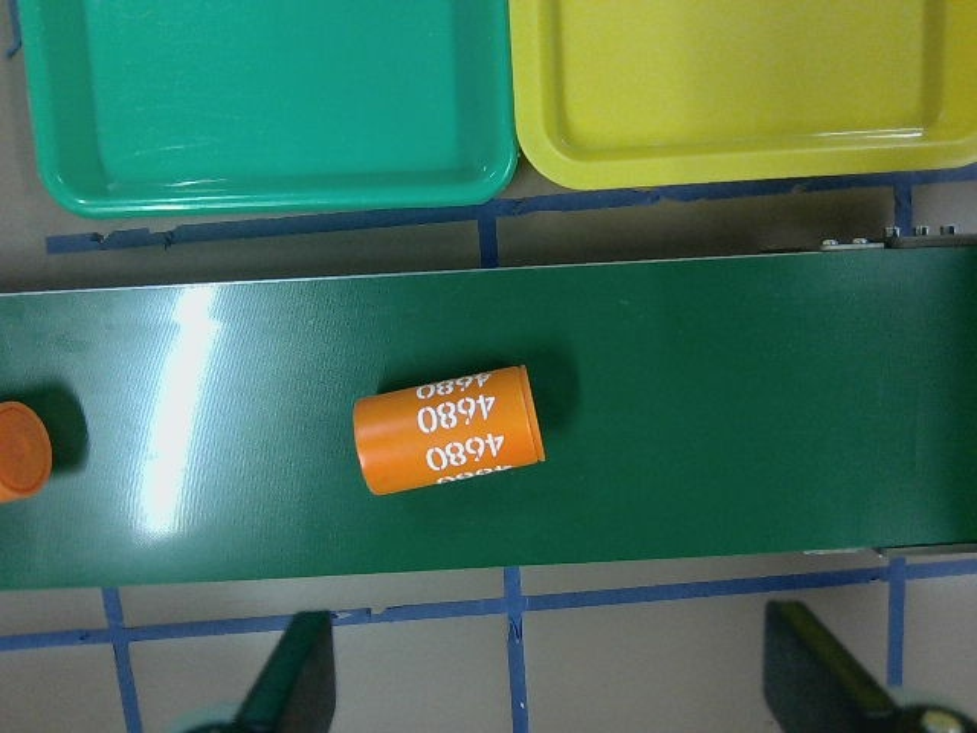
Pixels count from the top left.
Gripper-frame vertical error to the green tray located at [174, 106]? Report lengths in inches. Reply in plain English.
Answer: For the arm to point straight at the green tray located at [174, 106], its up/down shift in the tool frame is 7.1 in up.
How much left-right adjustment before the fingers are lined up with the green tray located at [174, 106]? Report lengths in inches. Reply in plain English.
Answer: The TCP must translate sideways to align with the green tray located at [174, 106], by 7.3 in left.
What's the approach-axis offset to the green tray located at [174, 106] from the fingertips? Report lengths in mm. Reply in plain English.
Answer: Along the gripper's pointing direction, the green tray located at [174, 106] lies ahead of the fingertips by 244 mm.
